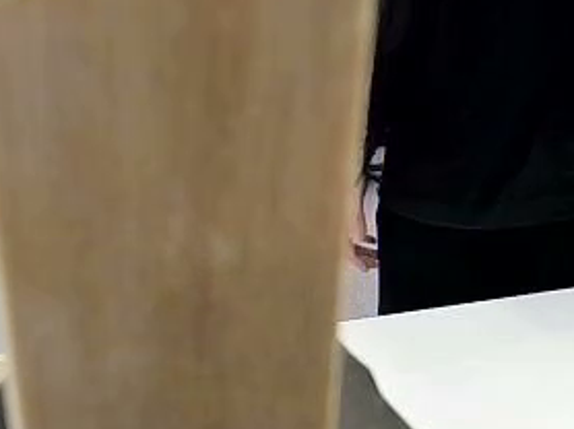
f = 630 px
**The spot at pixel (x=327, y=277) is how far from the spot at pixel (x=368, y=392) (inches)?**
Somewhere around 1in.

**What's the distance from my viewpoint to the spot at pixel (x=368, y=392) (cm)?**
Somewhere near 8cm.

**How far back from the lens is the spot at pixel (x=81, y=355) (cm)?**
5cm.

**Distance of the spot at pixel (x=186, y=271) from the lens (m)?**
0.05m, roughly.

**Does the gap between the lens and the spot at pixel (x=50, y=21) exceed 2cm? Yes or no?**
yes

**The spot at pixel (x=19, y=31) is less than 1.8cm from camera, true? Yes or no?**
no

